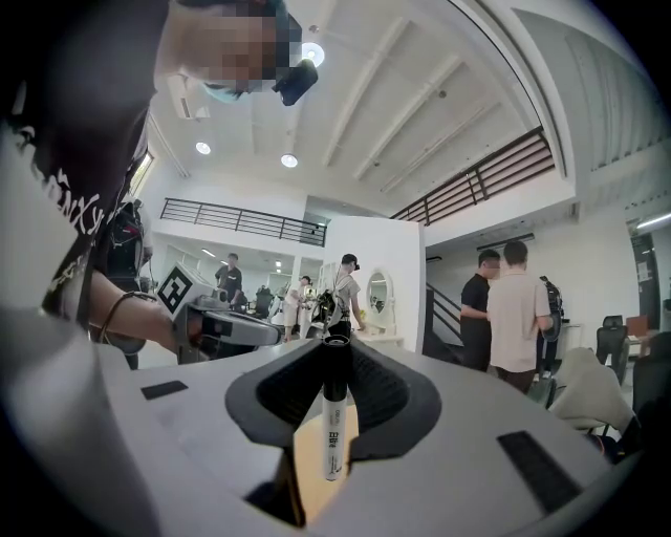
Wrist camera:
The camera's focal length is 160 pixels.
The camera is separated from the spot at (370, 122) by 3.34 m.
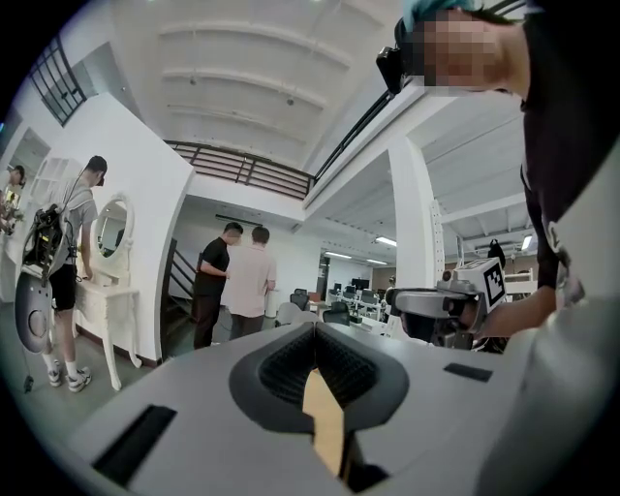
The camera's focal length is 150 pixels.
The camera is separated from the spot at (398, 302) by 0.19 m.
